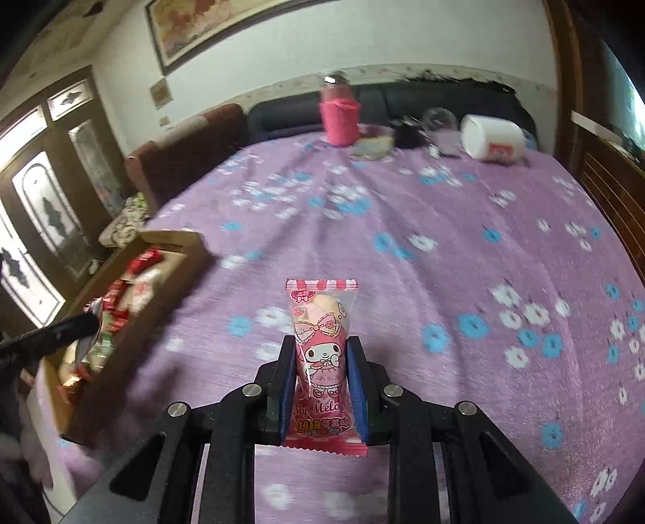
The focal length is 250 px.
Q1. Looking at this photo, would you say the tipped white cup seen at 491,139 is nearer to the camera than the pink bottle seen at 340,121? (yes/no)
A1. yes

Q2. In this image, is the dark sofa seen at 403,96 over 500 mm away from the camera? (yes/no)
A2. yes

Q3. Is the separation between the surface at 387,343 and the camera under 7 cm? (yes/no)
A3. no

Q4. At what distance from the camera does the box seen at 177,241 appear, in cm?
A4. Along the camera's viewing axis, the box seen at 177,241 is 30.9 cm out.

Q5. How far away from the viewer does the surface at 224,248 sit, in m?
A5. The surface at 224,248 appears at a camera distance of 0.308 m.

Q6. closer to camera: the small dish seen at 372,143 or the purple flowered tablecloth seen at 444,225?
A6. Of the purple flowered tablecloth seen at 444,225 and the small dish seen at 372,143, the one nearer the lens is the purple flowered tablecloth.

